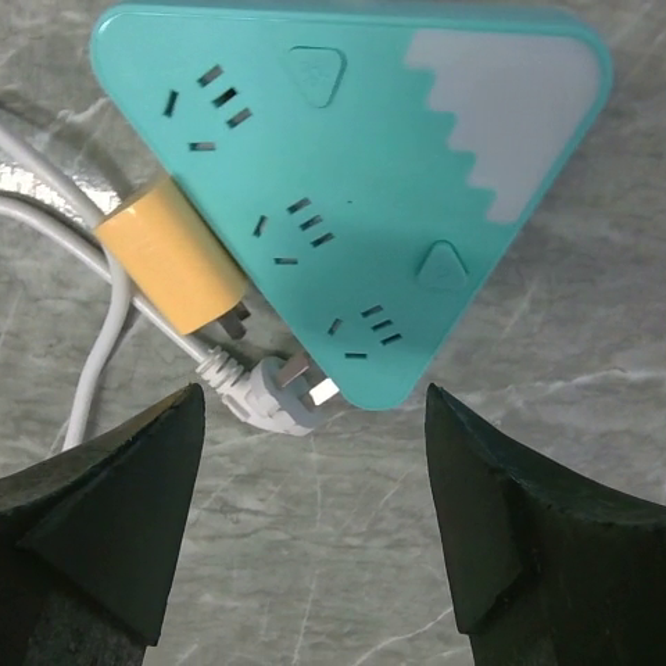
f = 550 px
Operator: Which way — left or right — should the gripper slide to avoid the teal power strip?
Robot: Left
Operator: quick one: does the teal power strip move right or left to get to the yellow adapter?
Robot: Left
